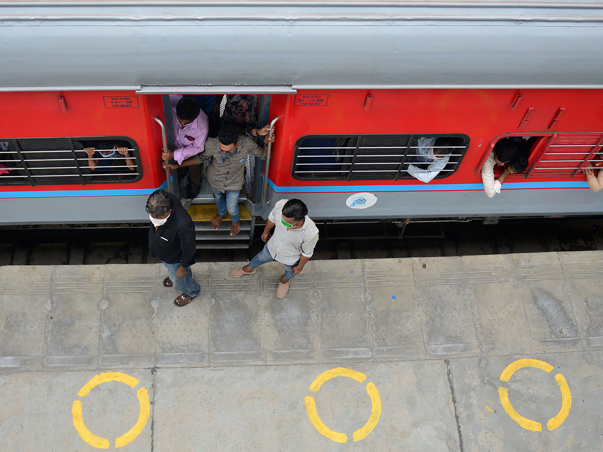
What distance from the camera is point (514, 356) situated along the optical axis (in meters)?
4.99

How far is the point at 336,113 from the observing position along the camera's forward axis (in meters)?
3.93

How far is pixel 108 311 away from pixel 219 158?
2.11 metres

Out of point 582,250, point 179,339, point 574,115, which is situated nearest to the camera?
point 574,115

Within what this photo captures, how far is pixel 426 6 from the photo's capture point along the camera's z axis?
338 cm

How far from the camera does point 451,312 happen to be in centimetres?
517

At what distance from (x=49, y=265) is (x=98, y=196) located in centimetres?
125

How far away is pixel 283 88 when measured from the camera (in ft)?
11.6

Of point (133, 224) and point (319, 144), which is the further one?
point (133, 224)

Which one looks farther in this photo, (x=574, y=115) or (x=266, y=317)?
(x=266, y=317)

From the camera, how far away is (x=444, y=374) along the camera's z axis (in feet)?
15.9

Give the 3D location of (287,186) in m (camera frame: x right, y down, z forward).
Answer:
(-0.13, -0.39, 4.62)

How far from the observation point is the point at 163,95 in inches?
155

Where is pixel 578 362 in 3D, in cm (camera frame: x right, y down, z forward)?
(302, 149, 499)

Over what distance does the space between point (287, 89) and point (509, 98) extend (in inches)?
75.3

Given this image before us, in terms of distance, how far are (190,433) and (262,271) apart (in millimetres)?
1791

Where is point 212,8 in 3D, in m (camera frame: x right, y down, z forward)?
(-0.63, -1.55, 3.29)

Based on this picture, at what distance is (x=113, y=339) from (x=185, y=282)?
3.29 feet

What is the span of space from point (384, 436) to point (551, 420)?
1764mm

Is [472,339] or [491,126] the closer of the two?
[491,126]

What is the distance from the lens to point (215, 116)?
15.5ft

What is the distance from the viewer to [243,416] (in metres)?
4.55

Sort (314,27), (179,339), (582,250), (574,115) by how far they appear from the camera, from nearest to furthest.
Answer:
(314,27) → (574,115) → (179,339) → (582,250)
